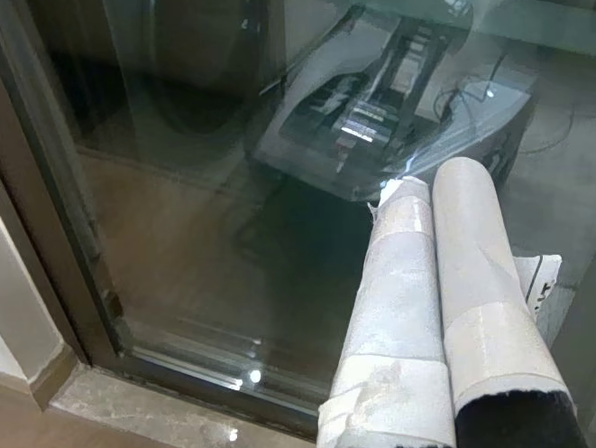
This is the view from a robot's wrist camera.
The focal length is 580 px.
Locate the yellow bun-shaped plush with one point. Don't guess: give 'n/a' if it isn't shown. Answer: n/a
Check whether the camera can see a stone threshold. Yes or no? Answer: yes
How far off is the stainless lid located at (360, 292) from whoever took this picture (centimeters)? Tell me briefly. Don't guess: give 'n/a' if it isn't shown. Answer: n/a
Is it the spot at (103, 394) or the spot at (38, 135) that's closer to the camera? Tell me briefly. Answer: It's the spot at (38, 135).
Is the separation between the spot at (76, 250) and the camera under 40 centimeters? Yes or no? Answer: no
